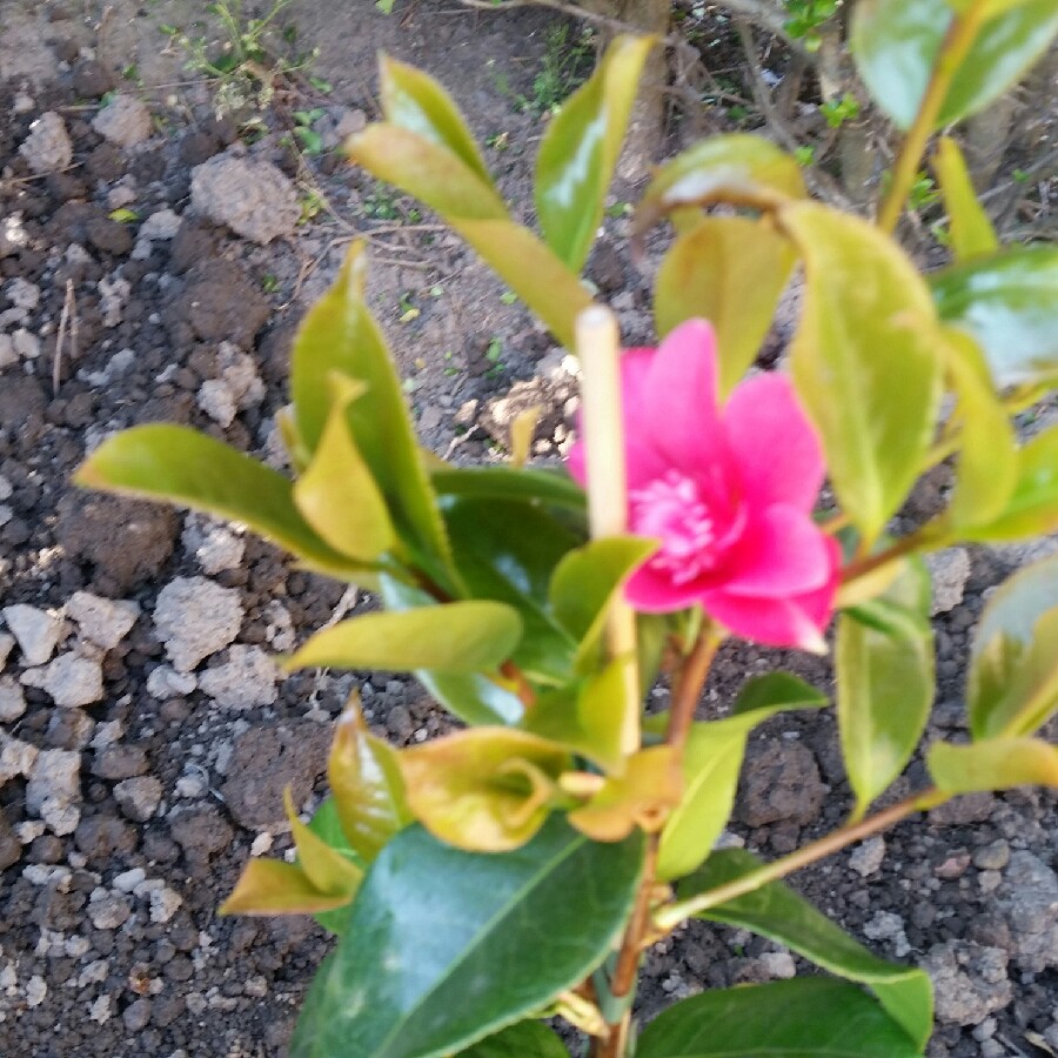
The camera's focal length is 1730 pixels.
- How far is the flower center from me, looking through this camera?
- 35.4 cm from the camera.
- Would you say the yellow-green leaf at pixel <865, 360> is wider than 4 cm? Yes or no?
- no
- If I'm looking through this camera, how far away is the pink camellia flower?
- It's roughly 36.0 cm from the lens.
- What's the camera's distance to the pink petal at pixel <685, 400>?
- Roughly 35.6 cm from the viewpoint.
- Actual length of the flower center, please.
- Around 2.2 cm, longest side.
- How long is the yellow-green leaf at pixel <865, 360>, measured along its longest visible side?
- I'd guess 5.8 cm.
